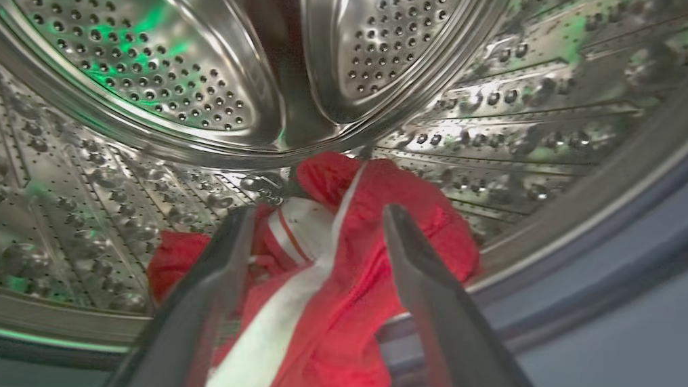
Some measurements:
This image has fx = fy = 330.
The z-distance from the camera to the point at (x=7, y=345) is 11.3 centimetres.
The z-distance from the camera to the point at (x=387, y=306) is 13.7 centimetres.
The point at (x=7, y=345) lies at a distance from the point at (x=24, y=324) of about 1.1 centimetres.
The camera is separated from the point at (x=101, y=337) by 14.0 centimetres.
In camera coordinates, the point at (x=277, y=295) has a depth of 14.0 centimetres.
The distance separating the point at (x=277, y=295) and the point at (x=101, y=337) is roughly 8.2 centimetres.
The point at (x=639, y=255) is at a depth of 12.7 centimetres.
The z-distance from the camera to the point at (x=24, y=324) is 12.2 centimetres.
